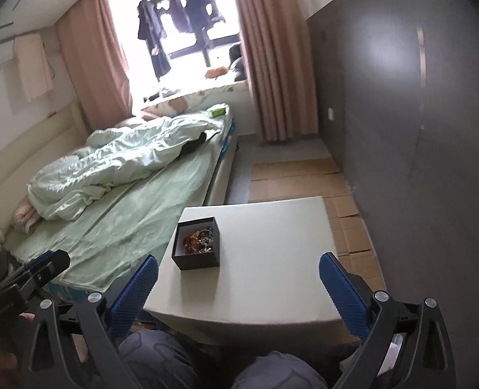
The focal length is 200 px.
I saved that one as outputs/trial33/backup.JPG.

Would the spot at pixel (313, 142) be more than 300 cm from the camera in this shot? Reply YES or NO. NO
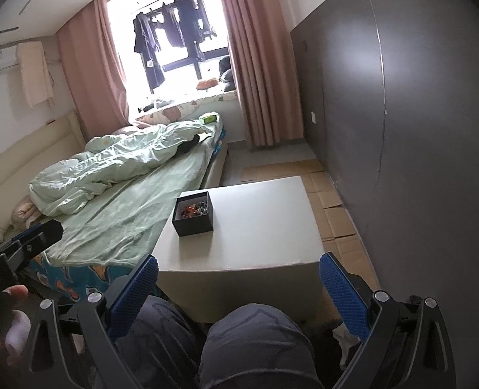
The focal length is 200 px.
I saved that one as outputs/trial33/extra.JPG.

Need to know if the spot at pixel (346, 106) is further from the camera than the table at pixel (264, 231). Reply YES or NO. YES
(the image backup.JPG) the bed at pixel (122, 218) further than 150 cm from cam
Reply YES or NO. NO
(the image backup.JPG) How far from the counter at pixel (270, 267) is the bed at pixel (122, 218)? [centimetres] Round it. About 59 cm, straight-line.
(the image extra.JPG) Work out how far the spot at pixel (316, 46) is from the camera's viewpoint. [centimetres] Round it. Somewhere near 100 cm.
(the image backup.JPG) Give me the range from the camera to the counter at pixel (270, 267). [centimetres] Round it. The counter at pixel (270, 267) sits about 43 cm away.
